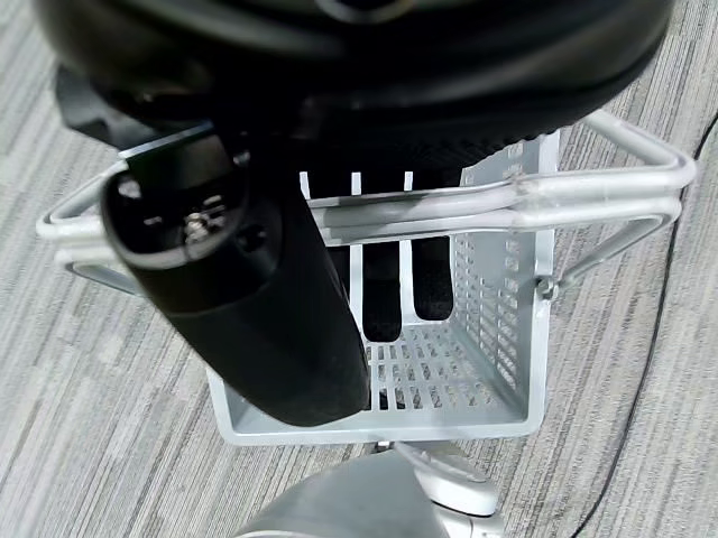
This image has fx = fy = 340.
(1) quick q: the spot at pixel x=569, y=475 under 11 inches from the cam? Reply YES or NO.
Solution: NO
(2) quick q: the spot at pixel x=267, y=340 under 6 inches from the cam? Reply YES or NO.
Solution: YES
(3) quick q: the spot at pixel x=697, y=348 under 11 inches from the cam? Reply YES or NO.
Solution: NO
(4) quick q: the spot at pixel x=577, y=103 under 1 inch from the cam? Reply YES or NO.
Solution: NO
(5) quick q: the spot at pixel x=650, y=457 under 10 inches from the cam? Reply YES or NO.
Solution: NO
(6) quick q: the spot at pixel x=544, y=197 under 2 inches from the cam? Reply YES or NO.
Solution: NO
